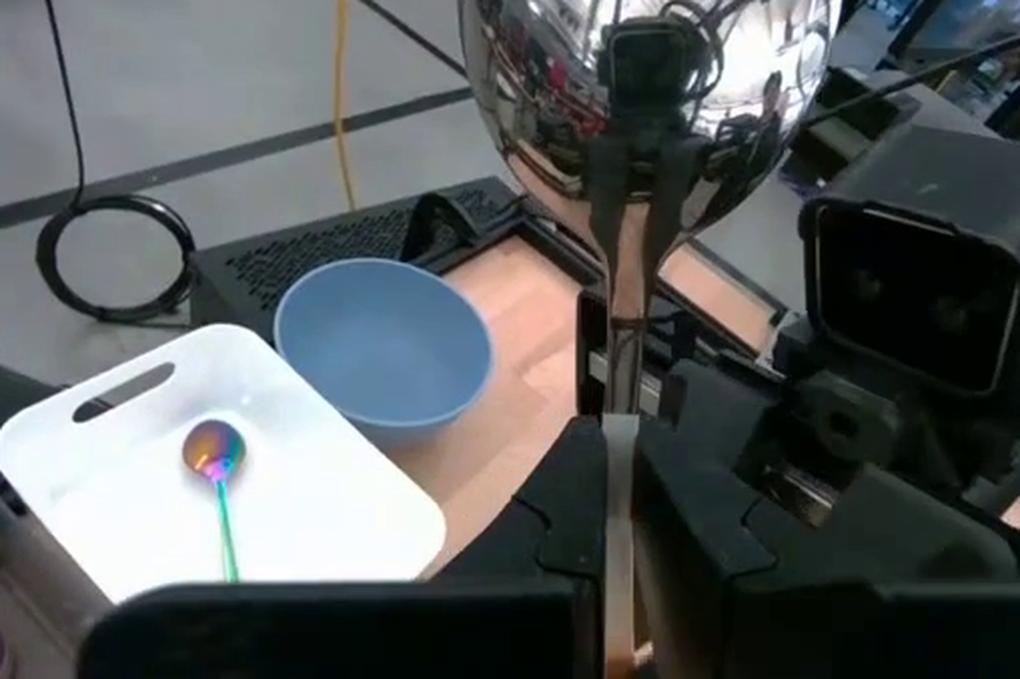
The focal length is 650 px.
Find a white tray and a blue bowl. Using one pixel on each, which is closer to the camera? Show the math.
White tray: pixel (93, 457), depth ≈ 36.5 cm
Blue bowl: pixel (383, 349), depth ≈ 50.2 cm
Compare the depths: 36.5 < 50.2
Closer: white tray
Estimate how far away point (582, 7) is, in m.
0.09
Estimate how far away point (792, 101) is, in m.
0.10
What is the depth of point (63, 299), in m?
1.30
